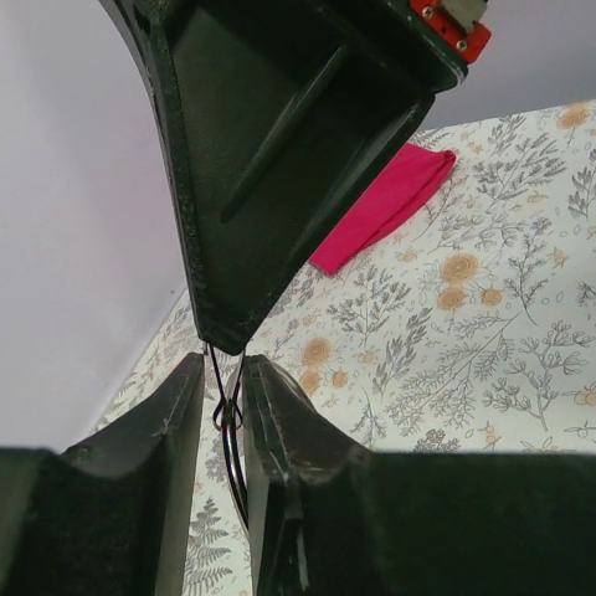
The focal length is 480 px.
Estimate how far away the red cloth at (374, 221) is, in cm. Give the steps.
True span ~ 20.9 cm
Opposite edges: (331, 273), (433, 152)
Apparent span = sqrt((433 - 331)**2 + (273 - 152)**2) = 158 px
Depth = focal length * true span / apparent span = 480 * 20.9 / 158 = 63.5 cm
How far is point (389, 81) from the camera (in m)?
0.108
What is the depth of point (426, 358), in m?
0.478
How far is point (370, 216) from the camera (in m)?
0.637
